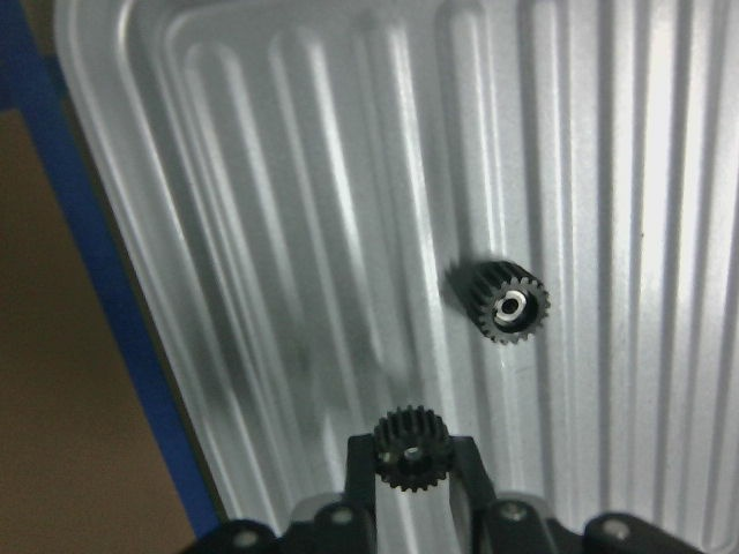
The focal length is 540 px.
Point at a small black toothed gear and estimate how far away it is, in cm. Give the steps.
Location: (411, 438)
Opposite edges: (410, 406), (416, 489)
Apparent size = √((416 − 410)² + (489 − 406)²) = 83 px
Physical size ≈ 2.3 cm
Depth = focal length × physical size / apparent size = 540 × 2.3 / 83 = 15.0 cm
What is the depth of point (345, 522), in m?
0.11
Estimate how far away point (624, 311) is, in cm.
16.5
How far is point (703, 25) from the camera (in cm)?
13.6
